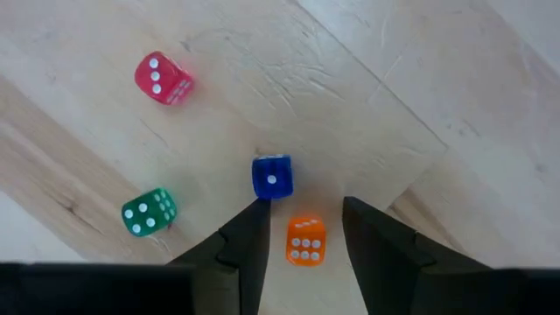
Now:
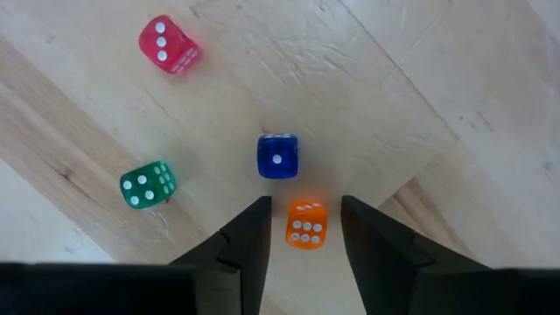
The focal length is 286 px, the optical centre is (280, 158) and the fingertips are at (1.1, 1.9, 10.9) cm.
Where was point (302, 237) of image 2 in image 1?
[301, 254]
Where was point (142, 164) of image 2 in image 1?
[143, 193]
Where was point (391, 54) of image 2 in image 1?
[374, 71]
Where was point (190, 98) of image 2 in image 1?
[186, 127]
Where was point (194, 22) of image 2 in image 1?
[185, 55]
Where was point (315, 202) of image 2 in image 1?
[313, 219]
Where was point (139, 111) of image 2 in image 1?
[139, 143]
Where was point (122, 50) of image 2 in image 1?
[119, 86]
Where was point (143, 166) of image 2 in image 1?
[143, 194]
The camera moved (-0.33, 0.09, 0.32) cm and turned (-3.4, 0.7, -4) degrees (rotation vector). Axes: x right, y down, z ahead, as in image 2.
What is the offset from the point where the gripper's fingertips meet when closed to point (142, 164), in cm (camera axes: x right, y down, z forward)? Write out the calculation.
Same point in image 1: (143, 193)
Lens distortion: small
Without the rotation = (143, 193) rotated by (3.4, -0.7, 4) degrees = (138, 166)
Disparity in x = 138 − 142 = -4 px, too small to triangulate
Estimated depth ≈ 11.0 cm
Right of the camera = (x − centre x) × depth / focal length = (142 − 280) × 11.0 / 286 = -5.3 cm
Down from the camera = (y − centre y) × depth / focal length = (164 − 158) × 11.0 / 286 = 0.2 cm
From the fingertips = (right, down, depth) − fingertips = (-5.3, 0.2, 11.0) − (1.1, 1.9, 10.9) = (-6.4, -1.7, 0.1) cm
Between the fingers? no
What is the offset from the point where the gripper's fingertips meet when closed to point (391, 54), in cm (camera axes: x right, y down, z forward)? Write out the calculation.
Same point in image 1: (374, 71)
Lens distortion: small
Without the rotation = (374, 71) rotated by (3.4, -0.7, 4) degrees = (378, 59)
Disparity in x = 378 − 391 = -13 px
Pixels from centre = 378 − 280 = 98 px
Depth = (focal length × move right − pixels from centre × move ahead) / disparity = (286 × (-0.33) − 98 × 0.32) / (-13) = (-94.38 − 31.36) / (-13) = -125.74 / (-13) = 9.7 cm
Right of the camera = (x − centre x) × depth / focal length = (391 − 280) × 9.7 / 286 = 3.8 cm
Down from the camera = (y − centre y) × depth / focal length = (54 − 158) × 9.7 / 286 = -3.5 cm
From the fingertips = (right, down, depth) − fingertips = (3.8, -3.5, 9.7) − (1.1, 1.9, 10.9) = (2.7, -5.4, -1.2) cm
Between the fingers? no
